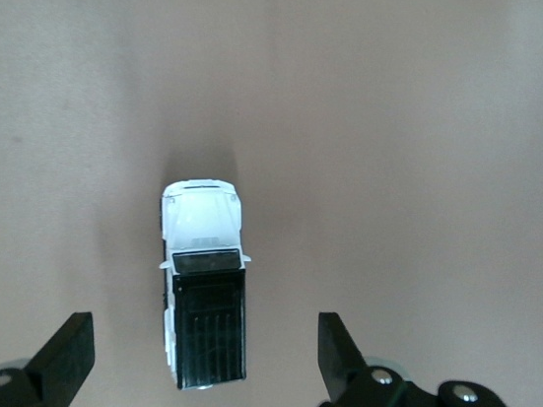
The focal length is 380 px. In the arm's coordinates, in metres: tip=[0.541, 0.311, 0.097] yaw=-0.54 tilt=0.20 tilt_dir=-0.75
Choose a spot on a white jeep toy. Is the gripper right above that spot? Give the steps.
White jeep toy: pixel (204, 258)
Going straight down, the gripper lands at: (194, 276)
Offset right in the picture ≈ 0.006 m
Offset up in the picture ≈ 0.007 m
Picture right, in the arm's axes = (cos(yaw), sin(yaw)) = (cos(-0.54), sin(-0.54)) = (0.858, -0.514)
Picture up, in the arm's axes = (-sin(yaw), cos(yaw)) = (0.514, 0.858)
Move = offset right × picture right + offset up × picture up = 0.006 × (0.858, -0.514) + 0.007 × (0.514, 0.858) = (0.009, 0.003) m
Target = tip + move = (0.541, 0.311) + (0.009, 0.003) = (0.550, 0.314) m
Length of the move = √(0.009² + 0.003²) = 0.009 m
Lined up (within 0.02 m)? 0.009 < 0.02, so yes
